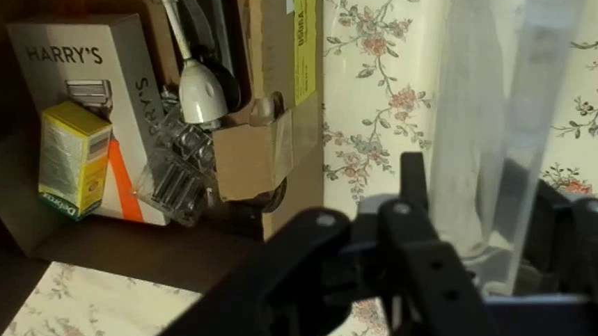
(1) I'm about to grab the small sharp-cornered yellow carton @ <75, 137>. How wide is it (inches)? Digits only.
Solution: 2.0
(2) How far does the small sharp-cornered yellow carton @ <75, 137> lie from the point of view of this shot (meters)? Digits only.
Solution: 0.387
